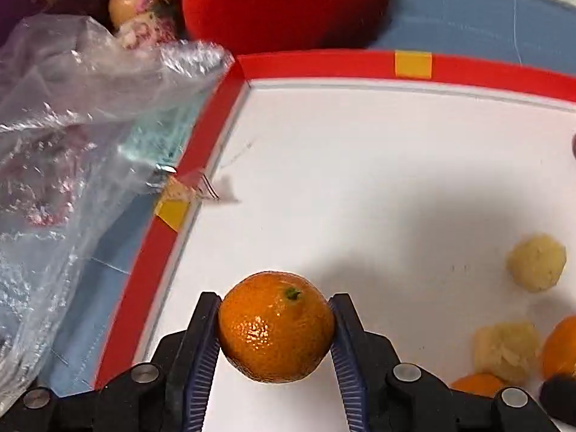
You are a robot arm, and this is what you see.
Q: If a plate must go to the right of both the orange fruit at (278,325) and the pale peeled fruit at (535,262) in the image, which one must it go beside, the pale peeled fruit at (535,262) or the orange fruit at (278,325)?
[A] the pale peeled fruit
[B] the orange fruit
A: A
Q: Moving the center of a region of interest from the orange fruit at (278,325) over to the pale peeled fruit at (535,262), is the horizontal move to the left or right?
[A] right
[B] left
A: A
